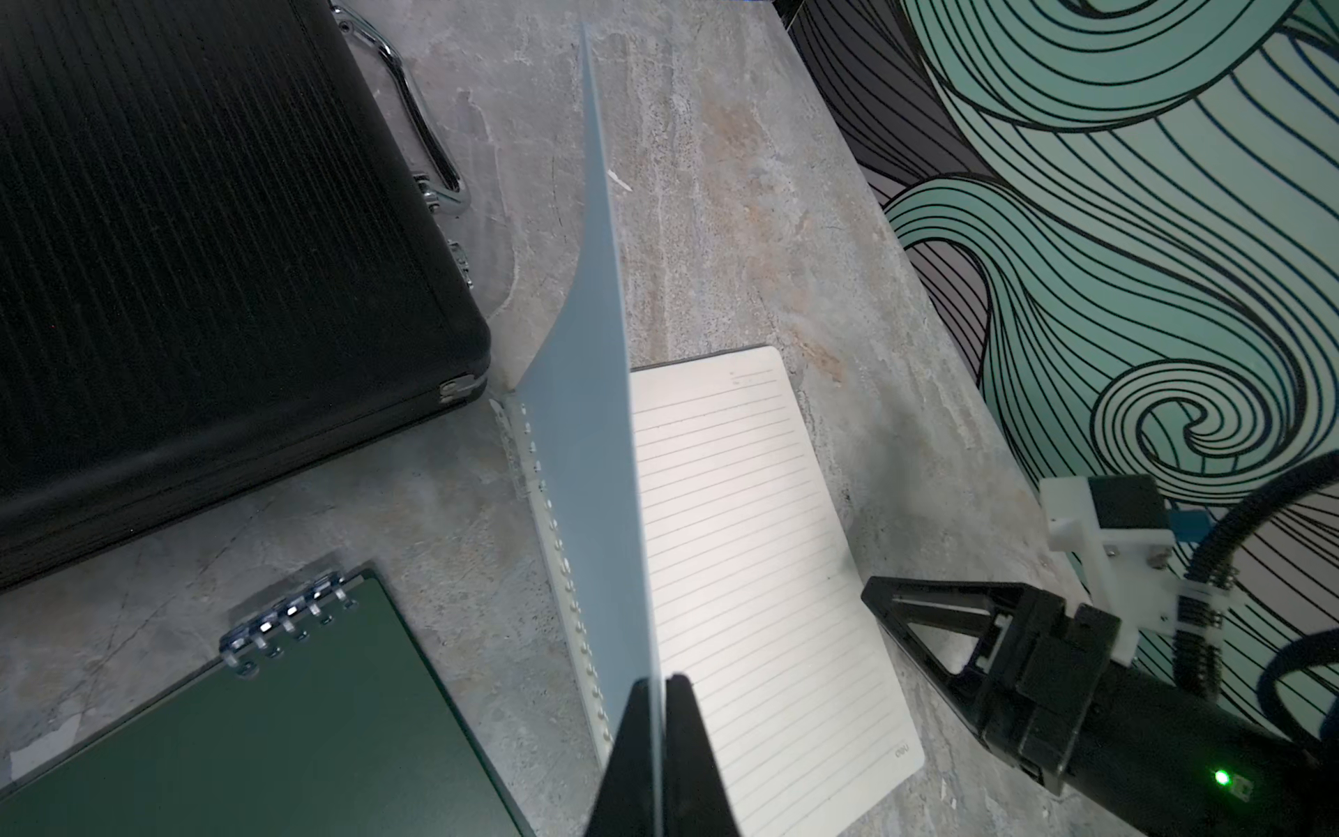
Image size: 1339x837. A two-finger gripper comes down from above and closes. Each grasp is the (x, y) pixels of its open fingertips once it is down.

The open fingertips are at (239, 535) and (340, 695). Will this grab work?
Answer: No

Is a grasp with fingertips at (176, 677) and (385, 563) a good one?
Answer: Yes

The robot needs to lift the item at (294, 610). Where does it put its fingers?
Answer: [[214, 667], [354, 568]]

